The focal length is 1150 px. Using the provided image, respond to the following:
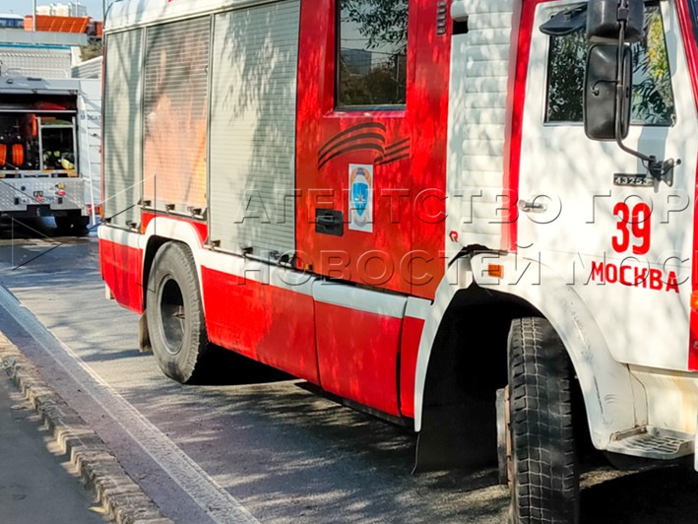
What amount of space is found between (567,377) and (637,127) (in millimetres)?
1186

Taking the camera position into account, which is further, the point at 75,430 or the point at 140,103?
the point at 140,103

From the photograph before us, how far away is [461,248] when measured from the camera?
225 inches

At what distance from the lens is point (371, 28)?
6.58 metres

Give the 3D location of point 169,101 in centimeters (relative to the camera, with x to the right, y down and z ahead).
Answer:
(-143, -129, 939)

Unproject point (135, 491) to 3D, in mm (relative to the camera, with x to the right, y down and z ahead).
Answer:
(-1113, 1205, 6221)

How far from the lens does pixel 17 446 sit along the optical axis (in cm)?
743

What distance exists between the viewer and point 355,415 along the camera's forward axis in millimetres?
8322

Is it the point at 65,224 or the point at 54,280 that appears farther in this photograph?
the point at 65,224

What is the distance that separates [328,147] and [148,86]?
3386 mm

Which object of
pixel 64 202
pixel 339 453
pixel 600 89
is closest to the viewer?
pixel 600 89

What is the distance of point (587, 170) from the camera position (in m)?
5.00

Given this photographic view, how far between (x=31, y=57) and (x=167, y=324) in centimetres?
1402

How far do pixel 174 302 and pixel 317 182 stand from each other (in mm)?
2842

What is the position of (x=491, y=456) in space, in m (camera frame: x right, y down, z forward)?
(0.79, 1.06, 6.31)

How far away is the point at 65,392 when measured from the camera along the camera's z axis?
9.13 meters

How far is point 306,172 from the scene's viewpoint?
7.24m

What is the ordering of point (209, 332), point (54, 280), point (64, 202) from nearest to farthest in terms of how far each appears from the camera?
point (209, 332)
point (54, 280)
point (64, 202)

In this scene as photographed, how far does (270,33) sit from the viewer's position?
7.72m

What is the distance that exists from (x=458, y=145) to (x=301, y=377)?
2307 mm

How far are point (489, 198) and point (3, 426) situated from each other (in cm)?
403

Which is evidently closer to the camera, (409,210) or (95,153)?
(409,210)

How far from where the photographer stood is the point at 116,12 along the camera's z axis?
1061 centimetres
